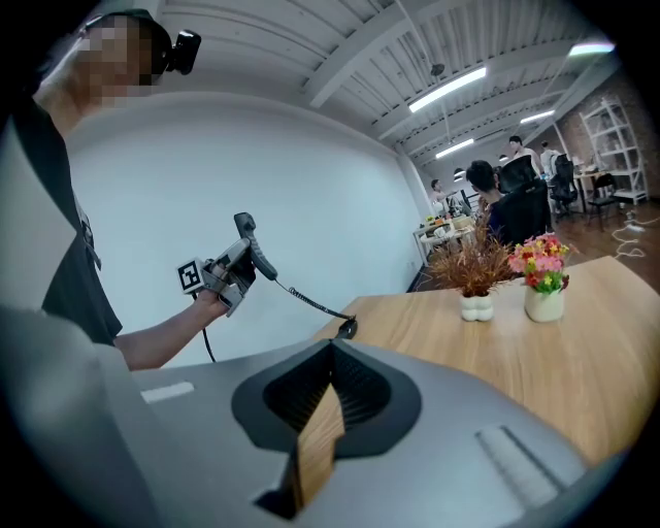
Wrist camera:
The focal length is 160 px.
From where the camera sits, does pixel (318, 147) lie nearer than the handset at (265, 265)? No
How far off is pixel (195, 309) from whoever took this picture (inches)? Around 10.6 inches.
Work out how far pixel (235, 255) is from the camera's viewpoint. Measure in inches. About 11.9 inches.
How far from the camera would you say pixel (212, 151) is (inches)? Estimated at 31.8 inches.
